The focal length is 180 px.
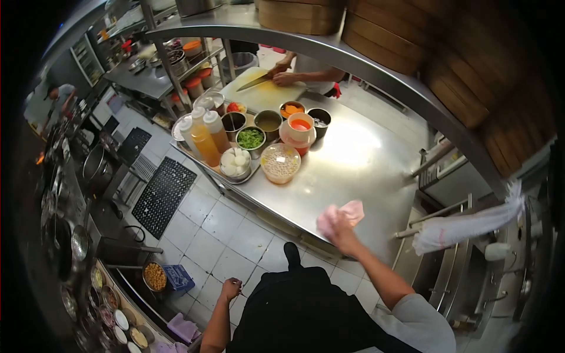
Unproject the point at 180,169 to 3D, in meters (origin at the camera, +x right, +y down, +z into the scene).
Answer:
(-1.024, -0.164, 1.530)

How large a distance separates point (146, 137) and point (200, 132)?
1668 mm

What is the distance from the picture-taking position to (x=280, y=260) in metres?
1.323

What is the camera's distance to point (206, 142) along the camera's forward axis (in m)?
0.591

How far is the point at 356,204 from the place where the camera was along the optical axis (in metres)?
0.675

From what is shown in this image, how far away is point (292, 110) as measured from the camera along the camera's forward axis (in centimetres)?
75.2

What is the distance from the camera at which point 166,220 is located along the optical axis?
132.6 centimetres

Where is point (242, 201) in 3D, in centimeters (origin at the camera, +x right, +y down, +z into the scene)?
(-36.8, 13.0, 148.4)

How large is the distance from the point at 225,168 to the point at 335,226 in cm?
44.7

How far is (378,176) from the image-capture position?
735 mm

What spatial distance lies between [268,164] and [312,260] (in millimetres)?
962

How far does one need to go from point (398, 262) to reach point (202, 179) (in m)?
1.895

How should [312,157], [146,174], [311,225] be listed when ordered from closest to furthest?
[311,225] < [312,157] < [146,174]

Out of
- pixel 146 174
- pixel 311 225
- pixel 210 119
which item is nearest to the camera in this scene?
pixel 210 119

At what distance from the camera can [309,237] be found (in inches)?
44.32

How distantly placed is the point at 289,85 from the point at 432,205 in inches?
68.90

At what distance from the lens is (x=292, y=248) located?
1373 mm

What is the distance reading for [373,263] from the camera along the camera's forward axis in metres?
0.455

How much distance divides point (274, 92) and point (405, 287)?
0.977 meters

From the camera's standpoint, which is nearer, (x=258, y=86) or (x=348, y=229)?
(x=348, y=229)

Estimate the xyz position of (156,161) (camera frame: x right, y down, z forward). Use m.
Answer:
(-1.332, -0.248, 1.495)

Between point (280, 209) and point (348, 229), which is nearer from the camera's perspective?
point (348, 229)

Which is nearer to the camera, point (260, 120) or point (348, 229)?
point (348, 229)
